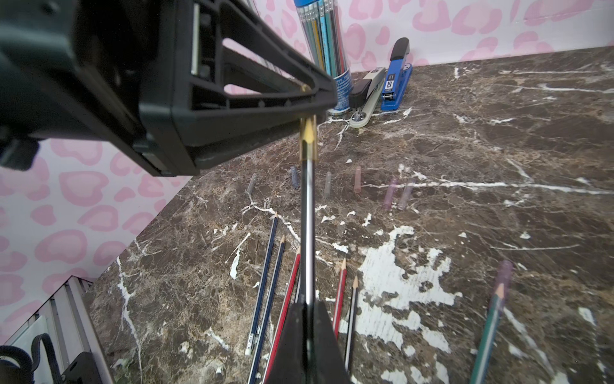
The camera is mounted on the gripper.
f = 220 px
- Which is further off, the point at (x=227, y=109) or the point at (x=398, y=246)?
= point at (x=398, y=246)
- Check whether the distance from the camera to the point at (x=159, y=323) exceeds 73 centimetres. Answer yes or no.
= no
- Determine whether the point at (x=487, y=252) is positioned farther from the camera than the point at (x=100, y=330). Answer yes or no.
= no
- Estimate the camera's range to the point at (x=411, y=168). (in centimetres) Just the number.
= 32
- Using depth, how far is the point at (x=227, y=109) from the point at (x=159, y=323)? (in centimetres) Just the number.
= 35
